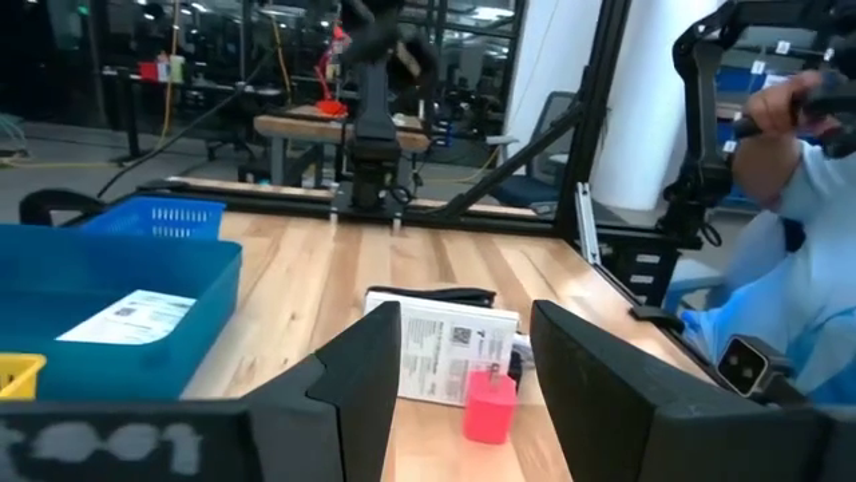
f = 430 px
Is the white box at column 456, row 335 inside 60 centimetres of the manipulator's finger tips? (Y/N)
Y

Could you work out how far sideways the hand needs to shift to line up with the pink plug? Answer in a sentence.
It's 3.3 centimetres to the right.

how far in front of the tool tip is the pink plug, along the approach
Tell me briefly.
Roughly 16.2 centimetres ahead of the tips.

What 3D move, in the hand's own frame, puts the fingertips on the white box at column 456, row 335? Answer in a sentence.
Shift 0.9 centimetres to the right, 12.4 centimetres down and 19.4 centimetres forward.

